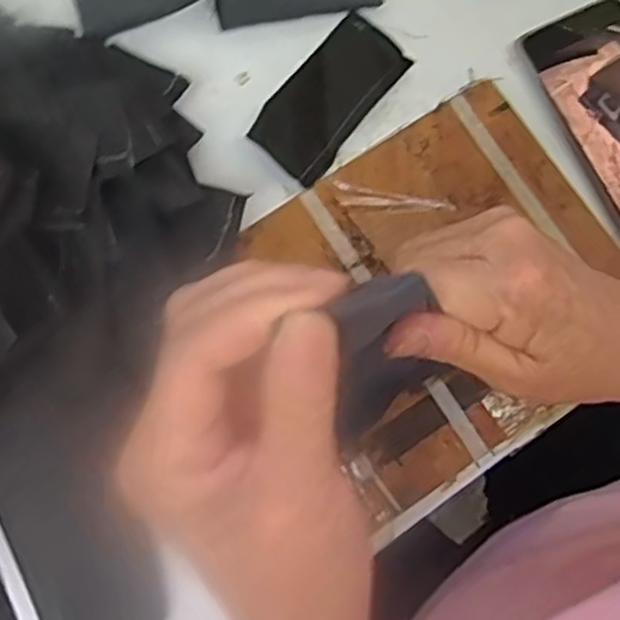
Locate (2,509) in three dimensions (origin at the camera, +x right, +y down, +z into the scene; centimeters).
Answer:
(-16.9, 10.5, 42.3)

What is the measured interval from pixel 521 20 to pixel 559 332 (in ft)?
0.923

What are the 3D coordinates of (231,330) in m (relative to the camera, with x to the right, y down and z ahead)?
(-0.021, 0.004, 0.202)

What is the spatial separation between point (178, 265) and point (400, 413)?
146mm

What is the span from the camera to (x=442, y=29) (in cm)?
45.5

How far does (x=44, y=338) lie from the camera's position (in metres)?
0.390

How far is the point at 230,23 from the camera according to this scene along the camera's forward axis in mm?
452

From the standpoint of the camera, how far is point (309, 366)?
0.205 m

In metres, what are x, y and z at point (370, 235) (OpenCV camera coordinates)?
(0.035, -0.046, 0.435)

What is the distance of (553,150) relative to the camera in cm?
44.4

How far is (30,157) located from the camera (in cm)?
38.1

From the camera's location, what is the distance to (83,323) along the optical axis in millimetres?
388

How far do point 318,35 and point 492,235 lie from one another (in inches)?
9.53

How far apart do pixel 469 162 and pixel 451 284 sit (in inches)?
7.96

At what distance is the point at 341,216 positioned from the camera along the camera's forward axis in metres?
0.434

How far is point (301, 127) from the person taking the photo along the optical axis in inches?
17.65
